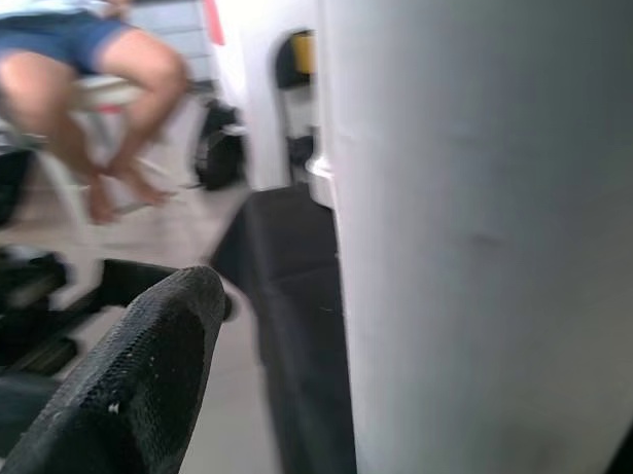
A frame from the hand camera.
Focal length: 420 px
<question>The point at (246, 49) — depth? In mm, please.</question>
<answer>948 mm</answer>
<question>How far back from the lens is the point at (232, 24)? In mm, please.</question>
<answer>921 mm</answer>
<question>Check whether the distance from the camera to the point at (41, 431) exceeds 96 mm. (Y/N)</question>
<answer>N</answer>
